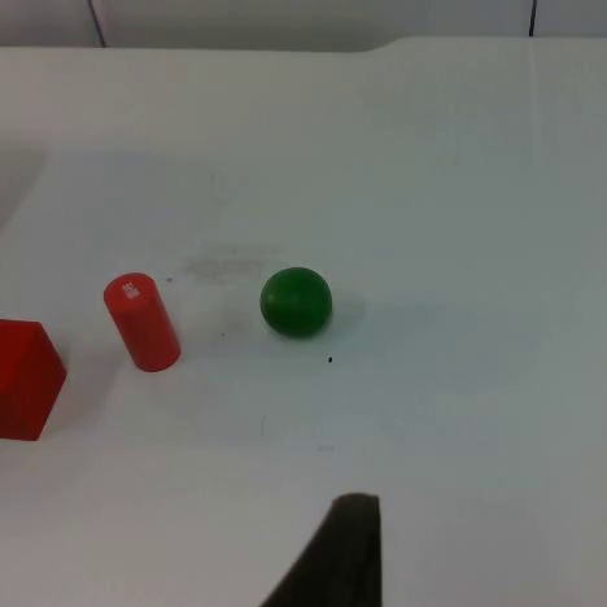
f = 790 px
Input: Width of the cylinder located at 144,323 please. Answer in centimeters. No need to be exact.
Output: Just about 3 centimeters.
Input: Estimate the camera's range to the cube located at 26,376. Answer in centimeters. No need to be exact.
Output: Its depth is about 43 centimeters.
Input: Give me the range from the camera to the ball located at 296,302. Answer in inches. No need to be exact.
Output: About 19 inches from the camera.
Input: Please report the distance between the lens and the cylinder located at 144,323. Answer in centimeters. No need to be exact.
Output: Close to 45 centimeters.
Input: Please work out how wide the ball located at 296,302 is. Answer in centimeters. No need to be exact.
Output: About 4 centimeters, judging by the image.
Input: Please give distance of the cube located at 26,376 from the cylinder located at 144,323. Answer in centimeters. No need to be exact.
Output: That's roughly 7 centimeters.
